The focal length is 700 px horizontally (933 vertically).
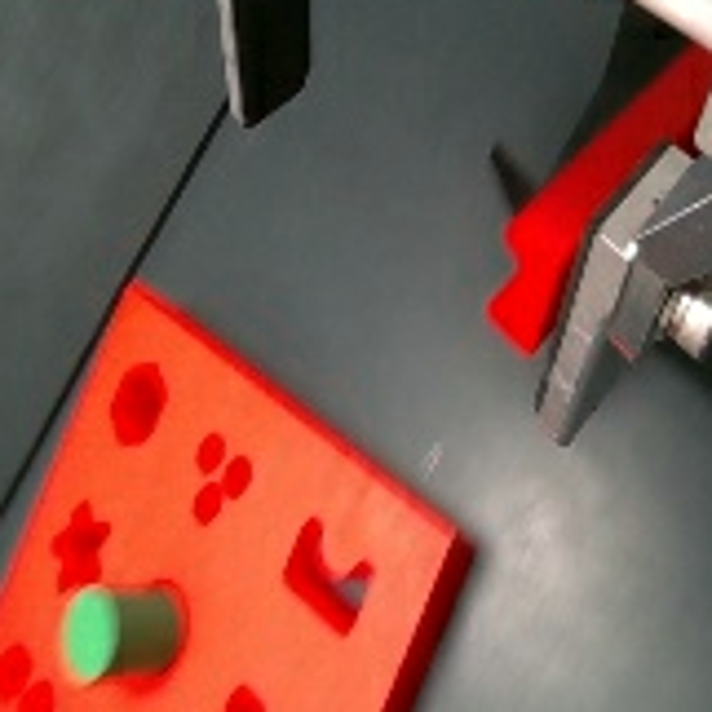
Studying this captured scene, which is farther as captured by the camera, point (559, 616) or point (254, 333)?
point (254, 333)

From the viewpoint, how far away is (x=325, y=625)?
0.329 m

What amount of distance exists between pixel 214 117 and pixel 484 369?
0.230 m

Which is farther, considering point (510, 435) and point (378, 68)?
point (378, 68)

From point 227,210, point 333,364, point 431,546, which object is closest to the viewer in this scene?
point 431,546

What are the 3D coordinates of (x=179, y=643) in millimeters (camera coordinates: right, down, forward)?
(-91, 112, 357)

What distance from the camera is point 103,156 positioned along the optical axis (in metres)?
0.459

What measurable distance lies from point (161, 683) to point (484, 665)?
167 millimetres

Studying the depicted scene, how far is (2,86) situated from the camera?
0.434 meters

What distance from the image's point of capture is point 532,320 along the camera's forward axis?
0.850 ft

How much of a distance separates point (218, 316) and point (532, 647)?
0.796ft

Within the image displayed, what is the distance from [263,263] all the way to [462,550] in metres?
0.193

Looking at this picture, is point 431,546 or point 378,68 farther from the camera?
point 378,68

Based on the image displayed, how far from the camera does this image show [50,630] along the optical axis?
0.395 m

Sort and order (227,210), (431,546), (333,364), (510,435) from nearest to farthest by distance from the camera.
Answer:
(431,546) < (510,435) < (333,364) < (227,210)

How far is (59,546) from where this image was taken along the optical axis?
40.7cm

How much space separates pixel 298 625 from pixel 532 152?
0.227 m

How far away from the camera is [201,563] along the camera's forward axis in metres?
0.362

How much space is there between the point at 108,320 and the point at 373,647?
0.906 ft

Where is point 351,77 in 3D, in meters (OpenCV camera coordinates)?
(-0.003, -0.133, 0.441)

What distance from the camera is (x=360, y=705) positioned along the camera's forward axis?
1.034 ft

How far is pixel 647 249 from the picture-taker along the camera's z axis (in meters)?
0.097

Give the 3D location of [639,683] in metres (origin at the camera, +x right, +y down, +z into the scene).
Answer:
(0.131, 0.113, 0.316)
